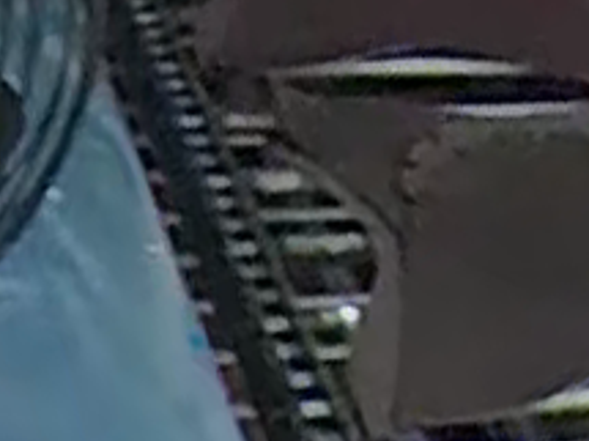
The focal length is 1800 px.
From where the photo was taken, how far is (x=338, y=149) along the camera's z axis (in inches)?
34.34

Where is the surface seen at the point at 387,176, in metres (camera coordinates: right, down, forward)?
(0.043, -0.021, 0.843)

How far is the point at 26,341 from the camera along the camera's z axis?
0.711m

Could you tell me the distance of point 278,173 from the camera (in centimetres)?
85.4

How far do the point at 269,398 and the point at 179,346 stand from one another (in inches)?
1.80

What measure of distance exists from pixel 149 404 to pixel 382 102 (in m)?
0.289

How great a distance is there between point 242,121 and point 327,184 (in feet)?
0.231

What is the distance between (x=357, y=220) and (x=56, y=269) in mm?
151

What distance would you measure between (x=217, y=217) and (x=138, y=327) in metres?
0.116

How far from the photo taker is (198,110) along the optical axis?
3.047 ft

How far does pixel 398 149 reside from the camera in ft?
2.815

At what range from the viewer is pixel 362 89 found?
36.30 inches

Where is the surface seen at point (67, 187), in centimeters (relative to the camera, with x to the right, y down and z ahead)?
(-9.9, -1.4, 77.9)

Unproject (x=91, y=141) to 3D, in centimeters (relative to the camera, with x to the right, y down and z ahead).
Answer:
(-9.3, -3.6, 82.2)

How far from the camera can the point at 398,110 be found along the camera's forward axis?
2.935 feet

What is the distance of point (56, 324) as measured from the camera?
71.7cm

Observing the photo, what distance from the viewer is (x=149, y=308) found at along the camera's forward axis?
716mm

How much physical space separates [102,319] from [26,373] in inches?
1.57
